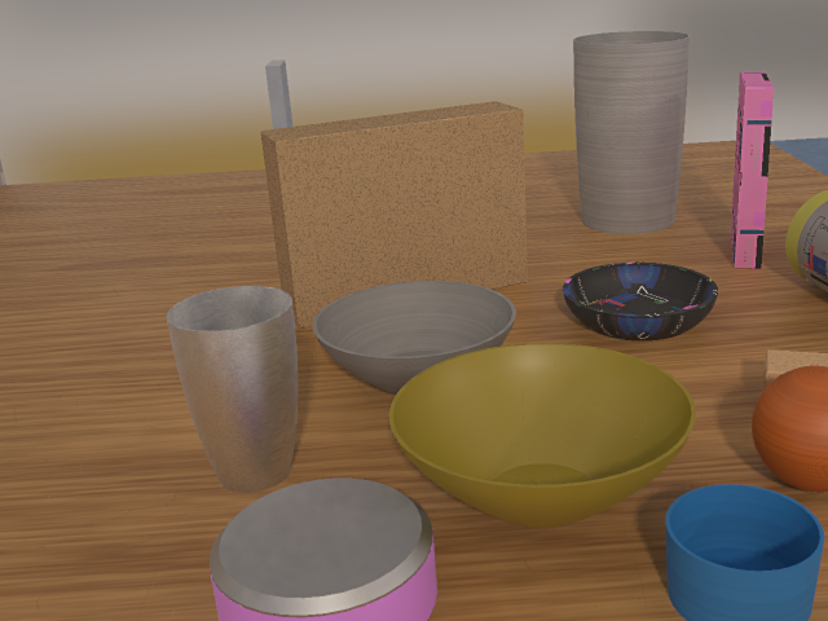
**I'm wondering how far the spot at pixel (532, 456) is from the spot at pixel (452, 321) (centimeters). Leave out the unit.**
15

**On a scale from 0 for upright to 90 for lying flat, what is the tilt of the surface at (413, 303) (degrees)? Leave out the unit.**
35

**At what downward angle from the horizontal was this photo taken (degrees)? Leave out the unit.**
22

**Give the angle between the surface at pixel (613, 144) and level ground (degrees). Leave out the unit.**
88

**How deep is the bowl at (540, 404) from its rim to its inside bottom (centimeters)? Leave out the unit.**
5

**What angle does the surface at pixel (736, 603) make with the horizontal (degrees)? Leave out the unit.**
87

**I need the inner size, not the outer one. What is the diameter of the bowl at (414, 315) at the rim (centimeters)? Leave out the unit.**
11

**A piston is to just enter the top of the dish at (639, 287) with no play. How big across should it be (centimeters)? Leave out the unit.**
9

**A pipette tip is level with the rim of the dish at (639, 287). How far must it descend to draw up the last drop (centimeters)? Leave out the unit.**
2

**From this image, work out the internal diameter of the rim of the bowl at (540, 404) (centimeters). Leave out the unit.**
13

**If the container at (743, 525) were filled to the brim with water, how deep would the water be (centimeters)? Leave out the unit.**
3

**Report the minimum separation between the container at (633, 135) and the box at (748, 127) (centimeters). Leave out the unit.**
5

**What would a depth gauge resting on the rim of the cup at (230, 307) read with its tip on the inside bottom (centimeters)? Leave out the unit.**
9

